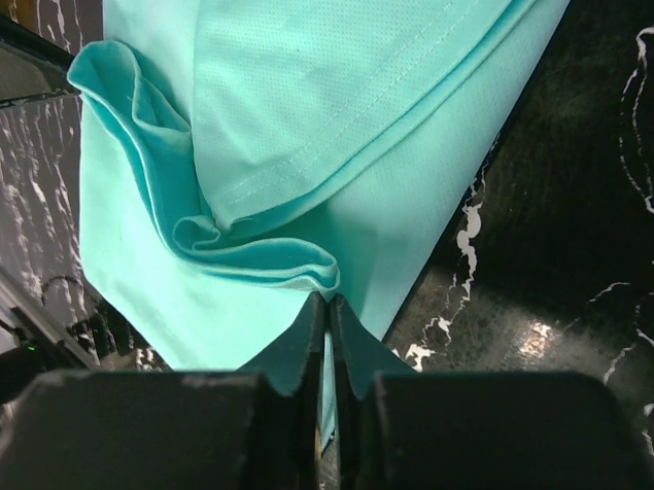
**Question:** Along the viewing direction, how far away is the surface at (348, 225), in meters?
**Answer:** The camera sees the surface at (348, 225) at a depth of 0.168 m.

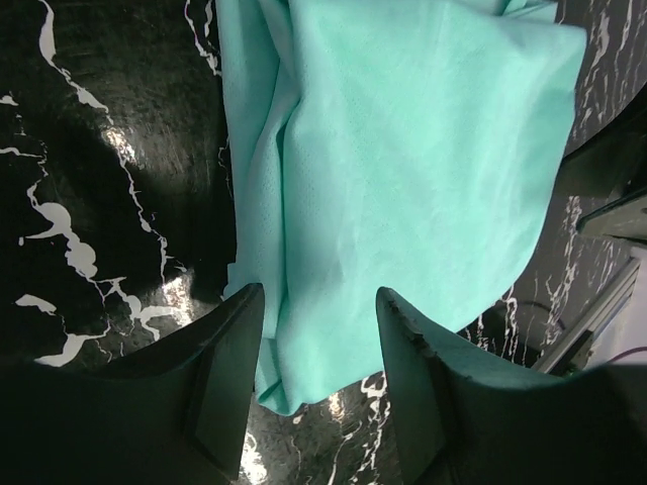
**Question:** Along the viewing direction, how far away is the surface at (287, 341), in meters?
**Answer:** The camera sees the surface at (287, 341) at a depth of 0.166 m.

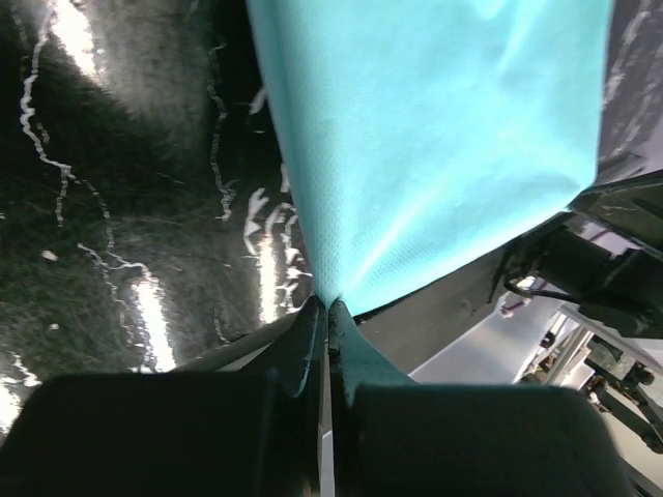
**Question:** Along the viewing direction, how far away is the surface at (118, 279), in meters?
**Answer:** The camera sees the surface at (118, 279) at a depth of 0.150 m.

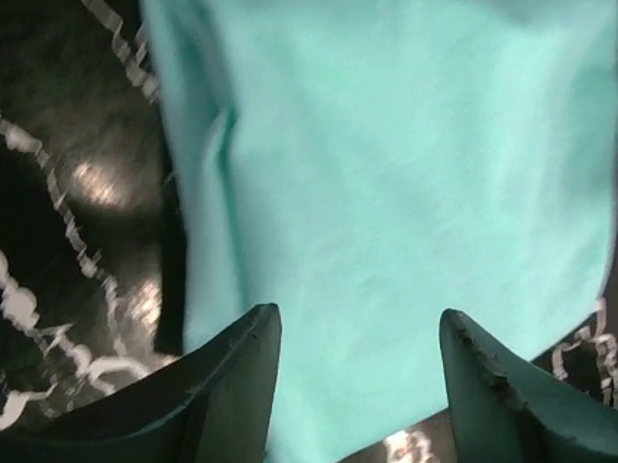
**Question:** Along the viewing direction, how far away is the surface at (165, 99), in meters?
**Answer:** The camera sees the surface at (165, 99) at a depth of 0.194 m.

